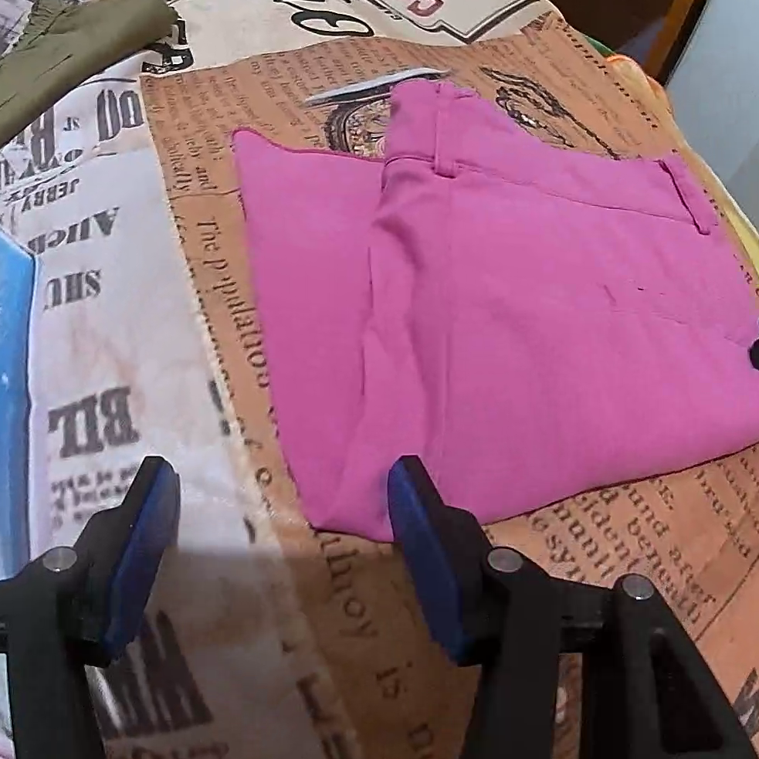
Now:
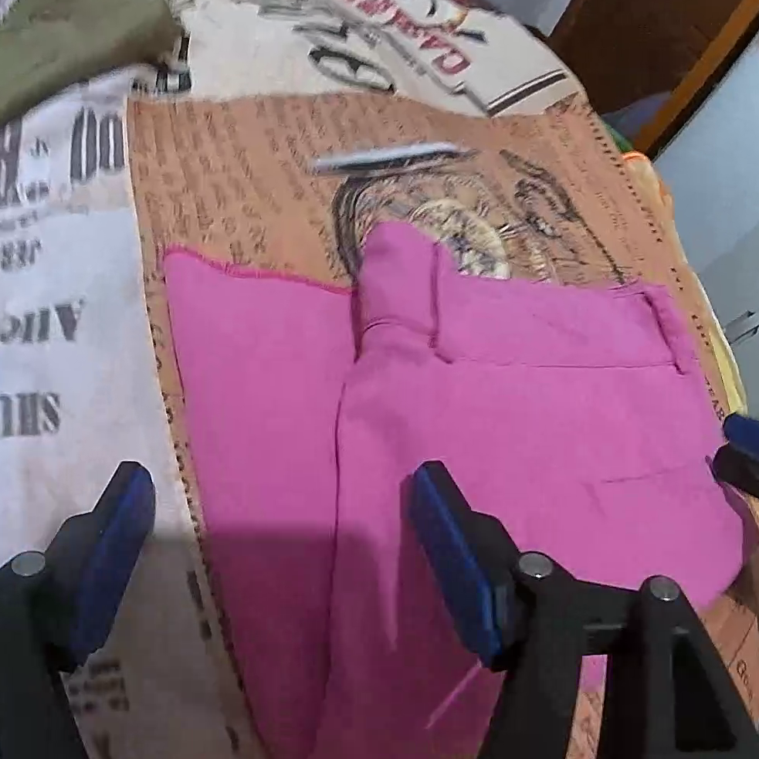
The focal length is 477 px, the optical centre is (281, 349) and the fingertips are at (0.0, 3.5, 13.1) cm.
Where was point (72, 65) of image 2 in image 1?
[86, 62]
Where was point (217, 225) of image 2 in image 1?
[226, 149]
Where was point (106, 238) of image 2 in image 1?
[133, 168]
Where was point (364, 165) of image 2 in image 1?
[352, 94]
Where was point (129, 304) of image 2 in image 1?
[155, 206]
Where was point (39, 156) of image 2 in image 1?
[71, 129]
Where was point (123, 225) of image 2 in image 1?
[146, 158]
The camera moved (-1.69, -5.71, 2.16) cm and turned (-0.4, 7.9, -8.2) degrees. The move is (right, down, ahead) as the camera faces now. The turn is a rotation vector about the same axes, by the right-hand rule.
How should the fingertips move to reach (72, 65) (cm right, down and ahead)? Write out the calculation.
Match in image 1: (86, 62)
Lens distortion: too large to triangulate
Depth by eye ≈ 21.9 cm
Right of the camera ≈ -12.0 cm
Down from the camera ≈ -16.4 cm
From the fingertips = (right, down, depth) − fingertips = (-12.0, -16.4, 21.9) − (0.0, 3.5, 13.1) = (-12.0, -19.9, 8.8) cm
If I closed now, would that point be between the fingertips? no
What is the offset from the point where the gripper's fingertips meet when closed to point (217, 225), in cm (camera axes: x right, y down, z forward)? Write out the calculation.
Match in image 1: (226, 149)
Lens distortion: too large to triangulate
Depth by eye ≈ 20.8 cm
Right of the camera ≈ -2.9 cm
Down from the camera ≈ -5.6 cm
From the fingertips = (right, down, depth) − fingertips = (-2.9, -5.6, 20.8) − (0.0, 3.5, 13.1) = (-2.9, -9.1, 7.7) cm
If I closed now, would that point be between the fingertips? no
